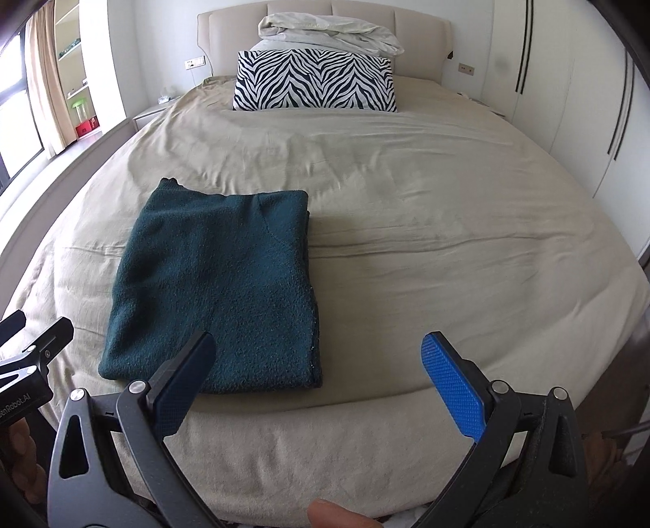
Q1. So how far away from us is the point at (155, 173) in this picture (millimeters)? Roughly is fine.
A1. Approximately 440 mm.

Q2. The point at (155, 173) from the point at (307, 375), distance (millimeters)? Roughly is fine.
A2. Roughly 518 mm.

Q3. Find the depth of the point at (477, 344). Report lengths in millimeters. Roughly is fine.
A3. It's 207 mm away.

